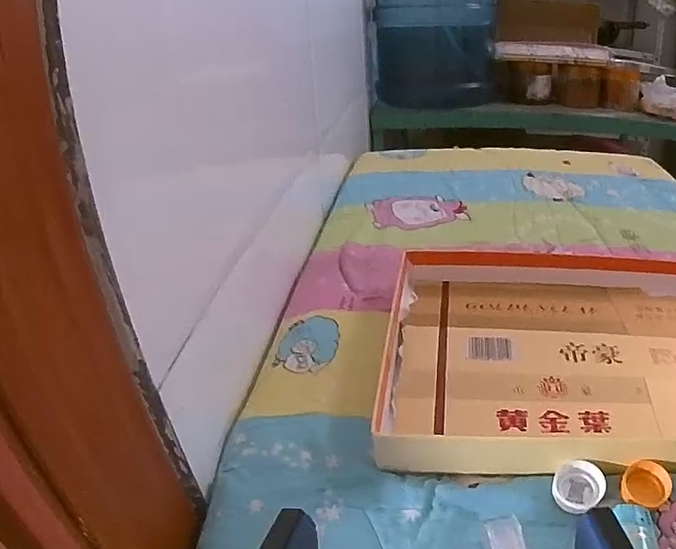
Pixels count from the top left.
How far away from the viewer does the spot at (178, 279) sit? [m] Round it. The depth is 0.32 m.
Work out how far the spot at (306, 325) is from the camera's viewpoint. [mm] That's 469 mm.
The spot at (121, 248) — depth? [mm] The spot at (121, 248) sits about 265 mm away.
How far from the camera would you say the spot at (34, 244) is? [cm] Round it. Depth: 21 cm.
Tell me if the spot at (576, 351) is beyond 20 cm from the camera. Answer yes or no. yes
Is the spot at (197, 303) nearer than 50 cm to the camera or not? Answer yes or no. yes
